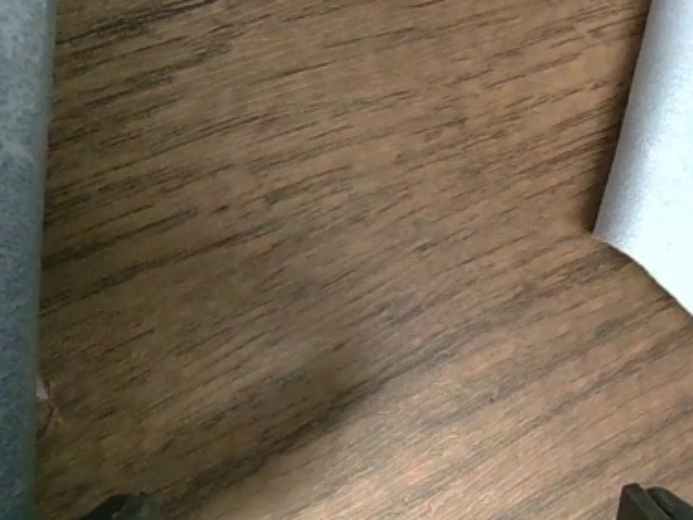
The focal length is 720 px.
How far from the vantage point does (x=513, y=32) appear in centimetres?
13.0

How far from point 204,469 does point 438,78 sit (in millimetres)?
76

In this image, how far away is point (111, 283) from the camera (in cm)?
10.9

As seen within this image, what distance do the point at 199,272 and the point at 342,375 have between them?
30 millimetres

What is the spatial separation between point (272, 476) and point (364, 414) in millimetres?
19

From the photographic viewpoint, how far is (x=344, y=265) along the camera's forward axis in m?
0.12

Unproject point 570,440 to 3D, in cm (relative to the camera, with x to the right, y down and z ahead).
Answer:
(4.4, 3.6, 13.9)

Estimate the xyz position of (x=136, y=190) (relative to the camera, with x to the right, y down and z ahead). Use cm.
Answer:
(-3.1, -1.0, 10.9)

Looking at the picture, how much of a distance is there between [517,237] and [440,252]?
16 millimetres

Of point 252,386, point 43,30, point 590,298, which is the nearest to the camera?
point 43,30

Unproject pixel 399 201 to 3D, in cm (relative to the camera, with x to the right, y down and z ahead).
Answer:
(0.9, -1.0, 12.4)

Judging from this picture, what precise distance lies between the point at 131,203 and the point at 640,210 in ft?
0.31

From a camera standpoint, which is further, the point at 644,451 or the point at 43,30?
the point at 644,451

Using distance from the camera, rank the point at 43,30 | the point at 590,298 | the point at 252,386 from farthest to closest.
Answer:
the point at 590,298 → the point at 252,386 → the point at 43,30

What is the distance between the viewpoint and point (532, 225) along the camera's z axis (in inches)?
5.26

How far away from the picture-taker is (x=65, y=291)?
10.7cm

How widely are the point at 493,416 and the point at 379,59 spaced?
2.65 inches

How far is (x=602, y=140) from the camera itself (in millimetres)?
139

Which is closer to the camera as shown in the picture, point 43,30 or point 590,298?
point 43,30

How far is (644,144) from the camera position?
140 millimetres

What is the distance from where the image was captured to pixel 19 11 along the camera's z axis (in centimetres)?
9.2

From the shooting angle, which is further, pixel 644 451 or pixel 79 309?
pixel 644 451

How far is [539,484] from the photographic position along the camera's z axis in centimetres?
13.7
